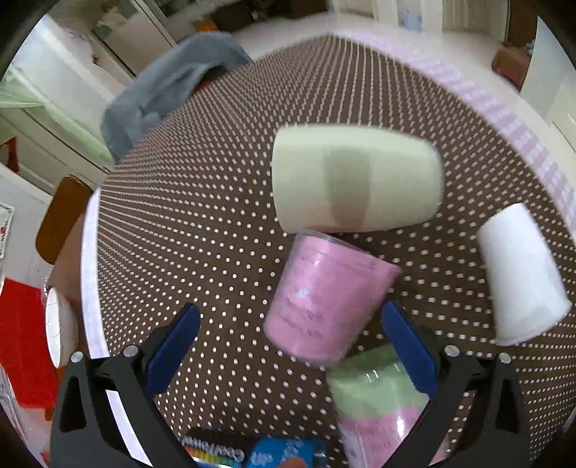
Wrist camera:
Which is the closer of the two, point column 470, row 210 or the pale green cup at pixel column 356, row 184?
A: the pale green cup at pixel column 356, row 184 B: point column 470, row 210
A
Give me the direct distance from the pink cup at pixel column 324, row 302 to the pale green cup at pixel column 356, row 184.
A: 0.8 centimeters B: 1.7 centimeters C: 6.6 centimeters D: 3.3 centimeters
C
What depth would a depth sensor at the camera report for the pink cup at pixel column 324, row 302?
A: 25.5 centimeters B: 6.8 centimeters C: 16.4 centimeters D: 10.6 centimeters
D
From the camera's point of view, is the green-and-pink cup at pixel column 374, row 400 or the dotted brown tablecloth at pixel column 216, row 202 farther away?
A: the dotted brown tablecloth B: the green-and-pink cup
A
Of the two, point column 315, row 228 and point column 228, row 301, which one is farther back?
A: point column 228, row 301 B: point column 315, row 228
A
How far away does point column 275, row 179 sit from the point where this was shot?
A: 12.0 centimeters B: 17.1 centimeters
A
